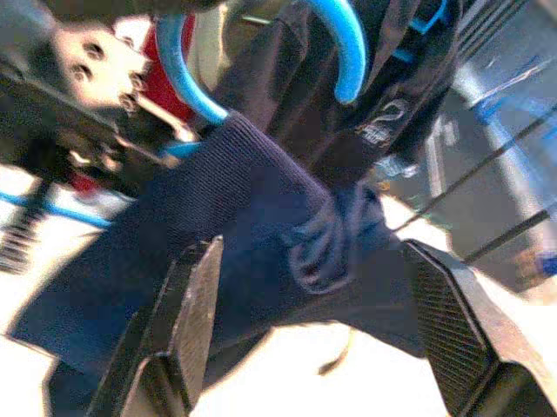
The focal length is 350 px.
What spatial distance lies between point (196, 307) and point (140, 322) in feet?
0.041

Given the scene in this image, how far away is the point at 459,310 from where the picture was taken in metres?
0.077

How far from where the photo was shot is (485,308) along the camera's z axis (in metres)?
0.075

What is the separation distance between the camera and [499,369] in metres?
0.065

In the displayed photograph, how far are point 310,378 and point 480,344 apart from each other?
963 mm

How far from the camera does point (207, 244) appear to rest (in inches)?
3.84

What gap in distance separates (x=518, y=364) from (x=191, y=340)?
64mm

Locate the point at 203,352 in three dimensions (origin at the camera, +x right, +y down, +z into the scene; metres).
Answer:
(-0.019, 0.038, 0.089)

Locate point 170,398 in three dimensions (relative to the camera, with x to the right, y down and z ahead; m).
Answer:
(-0.023, 0.042, 0.074)

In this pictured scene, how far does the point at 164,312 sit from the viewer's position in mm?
75

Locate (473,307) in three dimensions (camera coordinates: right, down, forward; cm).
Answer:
(4.2, 2.3, 7.5)

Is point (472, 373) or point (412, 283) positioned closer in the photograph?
point (472, 373)

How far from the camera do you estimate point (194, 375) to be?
8.0 centimetres

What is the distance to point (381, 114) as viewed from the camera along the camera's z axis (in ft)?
1.804

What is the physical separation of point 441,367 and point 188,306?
2.48 inches

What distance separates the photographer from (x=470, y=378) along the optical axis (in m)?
0.072

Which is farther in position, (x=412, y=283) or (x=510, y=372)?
(x=412, y=283)

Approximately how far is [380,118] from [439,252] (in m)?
0.496

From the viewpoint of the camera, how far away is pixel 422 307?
9.9cm
